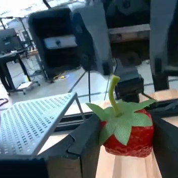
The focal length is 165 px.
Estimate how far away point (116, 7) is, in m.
0.151
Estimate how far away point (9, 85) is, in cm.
387.7
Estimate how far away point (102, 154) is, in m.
0.421
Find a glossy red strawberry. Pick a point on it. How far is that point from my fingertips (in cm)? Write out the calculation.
Where the fingertips would meet: pixel (125, 121), depth ≈ 11.0 cm
Glossy red strawberry: pixel (129, 133), depth ≈ 8.7 cm
Forward = object depth - fingertip depth = 8.7 - 11.0 = -2.3 cm
Right of the fingertips ≈ 0.0 cm
Down from the fingertips ≈ 0.2 cm
Distance = √(forward² + right² + down²) = √((-2.3)² + 0.0² + 0.2²) = 2.3 cm
